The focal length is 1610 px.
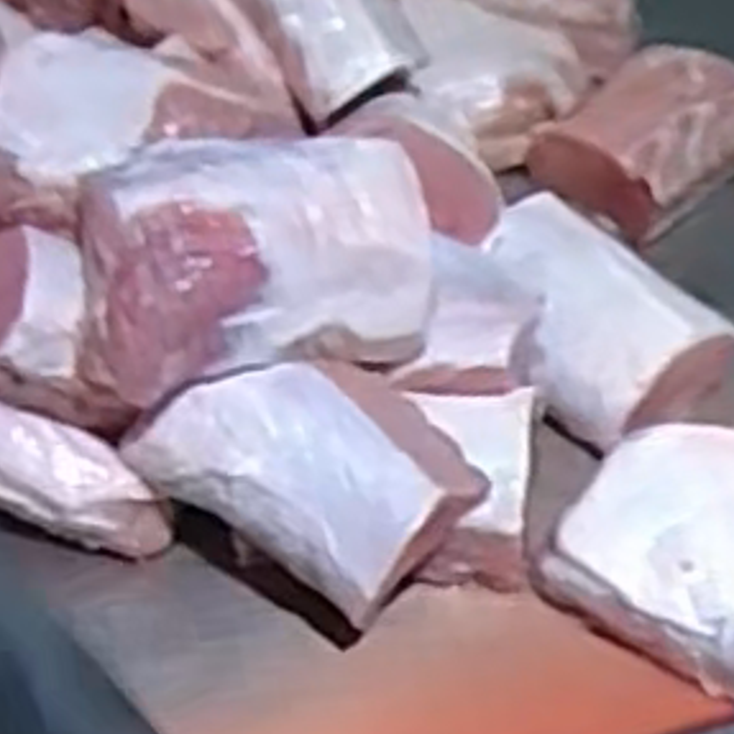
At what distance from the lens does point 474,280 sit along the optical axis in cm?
101.2

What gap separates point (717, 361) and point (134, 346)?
38.7 cm

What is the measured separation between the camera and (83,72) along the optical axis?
3.053 ft

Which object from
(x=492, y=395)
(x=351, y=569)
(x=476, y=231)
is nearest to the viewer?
(x=351, y=569)

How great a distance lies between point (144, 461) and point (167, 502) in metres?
0.035

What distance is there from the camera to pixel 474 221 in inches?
41.66

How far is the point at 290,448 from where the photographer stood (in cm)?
84.8

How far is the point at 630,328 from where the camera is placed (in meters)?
0.981

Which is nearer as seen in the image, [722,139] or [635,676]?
[635,676]

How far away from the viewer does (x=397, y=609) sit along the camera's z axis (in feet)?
2.999

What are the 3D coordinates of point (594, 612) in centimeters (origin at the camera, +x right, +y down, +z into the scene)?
(12.5, 13.5, 88.6)

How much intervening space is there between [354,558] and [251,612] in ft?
0.354

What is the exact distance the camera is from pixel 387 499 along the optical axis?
2.744 ft

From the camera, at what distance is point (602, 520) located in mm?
889

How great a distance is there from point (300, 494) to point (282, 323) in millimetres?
95

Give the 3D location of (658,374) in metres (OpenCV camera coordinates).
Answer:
(0.172, 0.005, 0.969)

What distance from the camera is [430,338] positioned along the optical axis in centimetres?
92.5

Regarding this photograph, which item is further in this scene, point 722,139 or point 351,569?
point 722,139

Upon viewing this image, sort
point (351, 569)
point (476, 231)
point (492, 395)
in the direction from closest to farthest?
point (351, 569)
point (492, 395)
point (476, 231)

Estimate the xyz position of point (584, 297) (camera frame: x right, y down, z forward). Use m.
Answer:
(0.133, -0.042, 1.007)

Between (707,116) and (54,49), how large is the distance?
0.468 m

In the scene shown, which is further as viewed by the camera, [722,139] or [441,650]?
[722,139]

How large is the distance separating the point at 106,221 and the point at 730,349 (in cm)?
41.7
